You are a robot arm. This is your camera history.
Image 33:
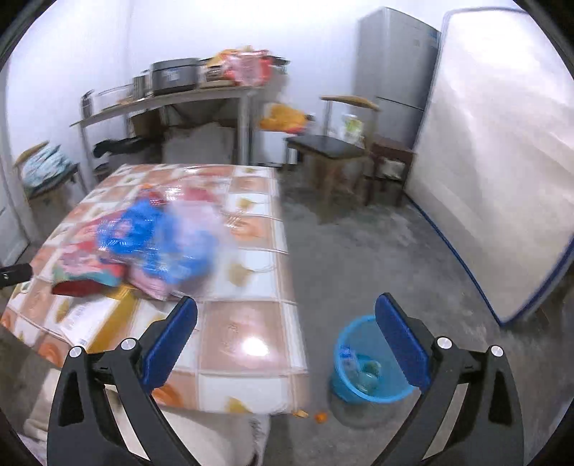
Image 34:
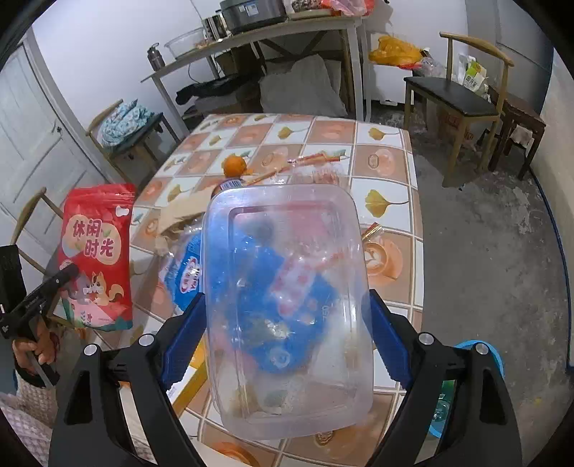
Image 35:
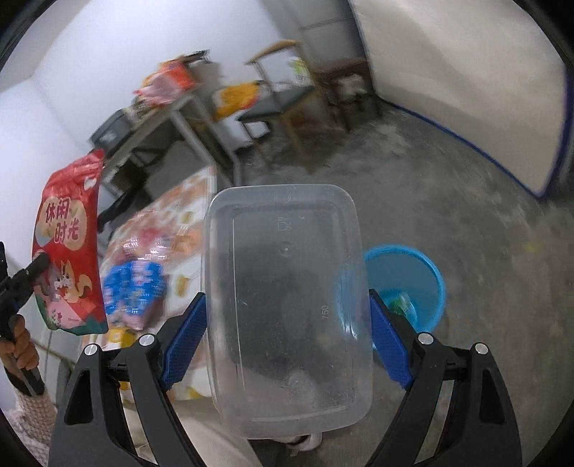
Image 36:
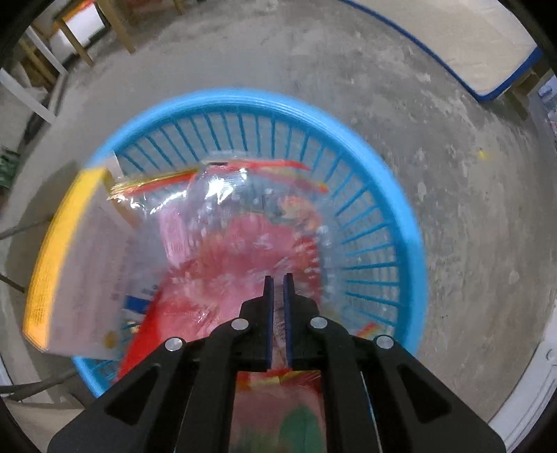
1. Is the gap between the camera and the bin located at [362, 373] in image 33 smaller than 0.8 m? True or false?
True
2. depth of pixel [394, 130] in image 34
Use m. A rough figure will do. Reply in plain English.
Roughly 0.39 m.
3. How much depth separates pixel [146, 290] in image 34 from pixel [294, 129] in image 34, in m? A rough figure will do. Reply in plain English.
My estimate is 0.15 m.
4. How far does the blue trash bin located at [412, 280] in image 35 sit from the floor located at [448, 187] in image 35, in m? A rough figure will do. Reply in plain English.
Roughly 0.56 m in a straight line.
